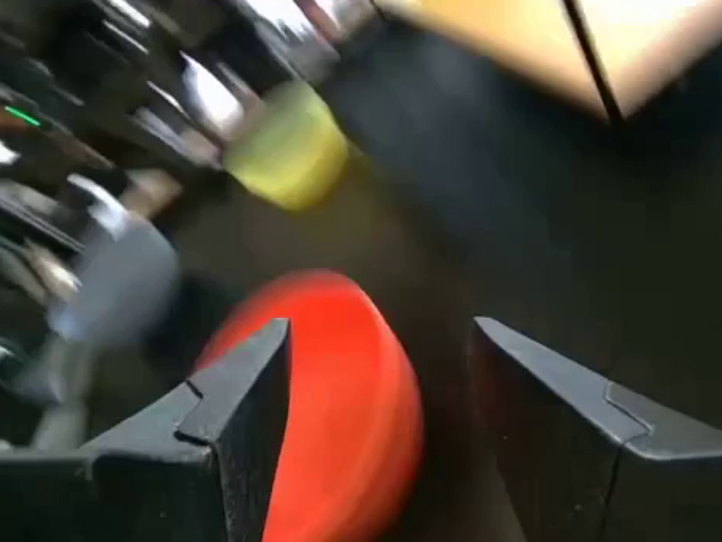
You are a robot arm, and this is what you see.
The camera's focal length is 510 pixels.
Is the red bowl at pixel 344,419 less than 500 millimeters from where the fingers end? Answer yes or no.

yes

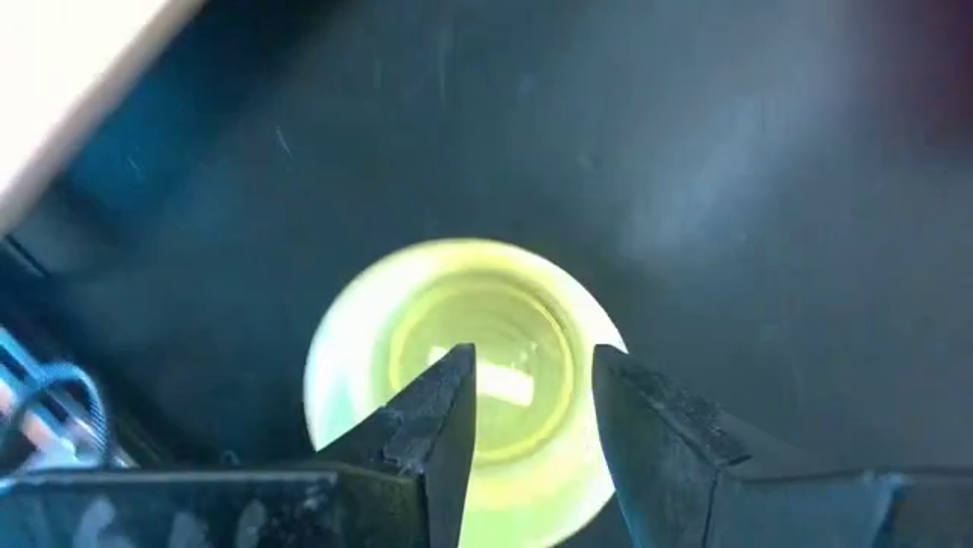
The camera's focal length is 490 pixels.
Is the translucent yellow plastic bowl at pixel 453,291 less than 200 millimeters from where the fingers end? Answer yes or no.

yes

